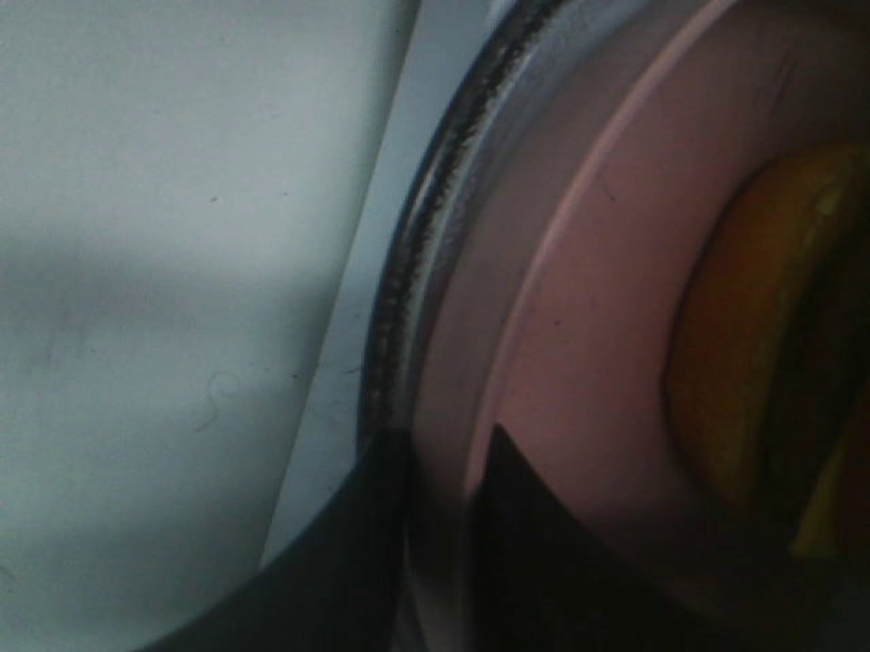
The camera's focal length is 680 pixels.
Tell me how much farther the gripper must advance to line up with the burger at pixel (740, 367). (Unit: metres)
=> 0.019
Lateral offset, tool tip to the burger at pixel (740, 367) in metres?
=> 0.061 to the right
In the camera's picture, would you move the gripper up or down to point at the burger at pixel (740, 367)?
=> up
